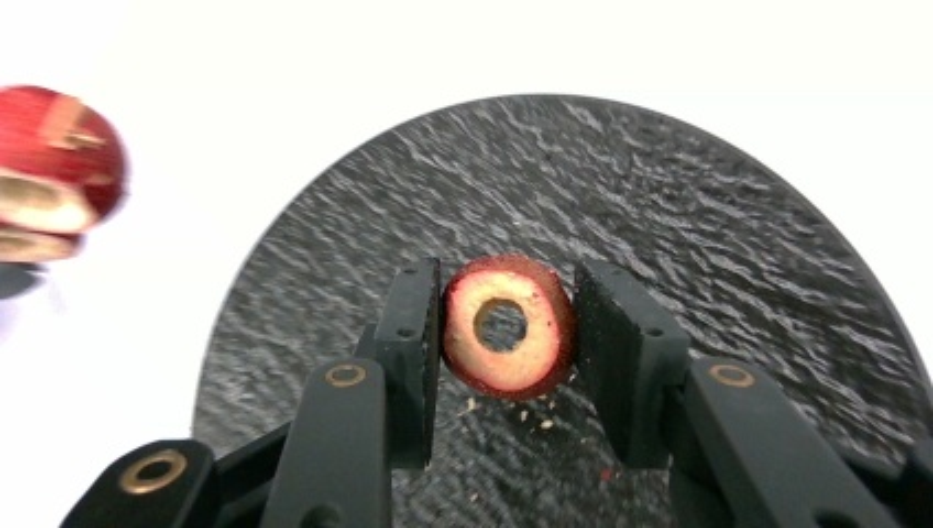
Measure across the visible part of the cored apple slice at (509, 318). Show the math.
Real span: about 2.5 cm
Edges: (507, 397), (512, 256)
Span in pixels = sqrt((512 - 507)^2 + (397 - 256)^2) = 141 px
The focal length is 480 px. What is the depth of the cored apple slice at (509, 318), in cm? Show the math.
Distance = focal length * real span / span in pixels = 480 * 2.5 / 141 = 8.5 cm
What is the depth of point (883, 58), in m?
0.152
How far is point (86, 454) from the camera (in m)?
0.194
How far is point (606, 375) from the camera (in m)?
0.083
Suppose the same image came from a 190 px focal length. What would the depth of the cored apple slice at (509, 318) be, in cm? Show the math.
Distance = focal length * real span / span in pixels = 190 * 2.5 / 141 = 3.4 cm
